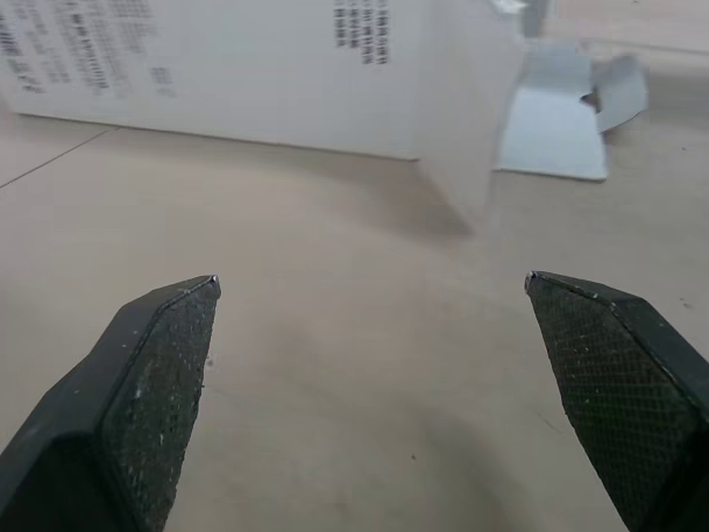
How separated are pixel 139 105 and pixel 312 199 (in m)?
0.12

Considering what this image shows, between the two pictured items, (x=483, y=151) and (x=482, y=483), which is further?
(x=483, y=151)

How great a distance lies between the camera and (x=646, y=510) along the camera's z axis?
66 millimetres

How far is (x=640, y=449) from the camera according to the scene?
0.218ft

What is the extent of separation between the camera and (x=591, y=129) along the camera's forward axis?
23.1 centimetres

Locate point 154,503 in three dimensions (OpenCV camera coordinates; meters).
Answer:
(-0.029, 0.034, 0.066)

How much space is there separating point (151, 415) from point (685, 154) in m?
0.25

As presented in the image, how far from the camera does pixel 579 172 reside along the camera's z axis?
0.20 metres

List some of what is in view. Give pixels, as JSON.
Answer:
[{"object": "white fan box", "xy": [213, 62]}]

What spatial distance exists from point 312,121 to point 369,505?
0.556 ft

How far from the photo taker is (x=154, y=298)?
0.255 ft

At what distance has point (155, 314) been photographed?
7.1 cm

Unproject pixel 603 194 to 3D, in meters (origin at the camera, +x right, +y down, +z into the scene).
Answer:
(0.105, -0.030, 0.191)

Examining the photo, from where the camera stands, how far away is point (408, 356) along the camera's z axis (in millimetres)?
133

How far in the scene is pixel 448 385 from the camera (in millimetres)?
125

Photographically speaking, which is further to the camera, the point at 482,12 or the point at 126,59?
the point at 126,59

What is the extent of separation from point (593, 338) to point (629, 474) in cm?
2.1

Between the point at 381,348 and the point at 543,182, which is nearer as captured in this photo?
the point at 381,348
